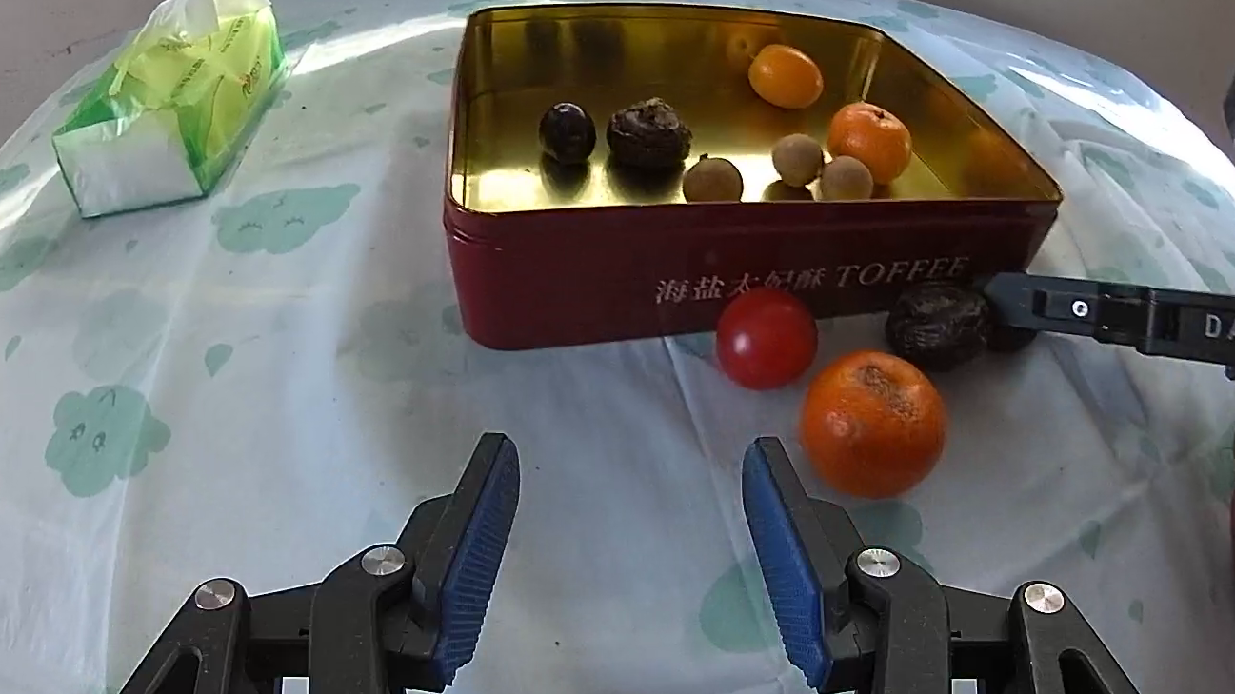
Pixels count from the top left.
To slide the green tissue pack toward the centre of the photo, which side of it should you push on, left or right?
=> Left
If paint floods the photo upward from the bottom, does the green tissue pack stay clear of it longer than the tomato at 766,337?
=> Yes
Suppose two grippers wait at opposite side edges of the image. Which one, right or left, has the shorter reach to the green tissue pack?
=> Left
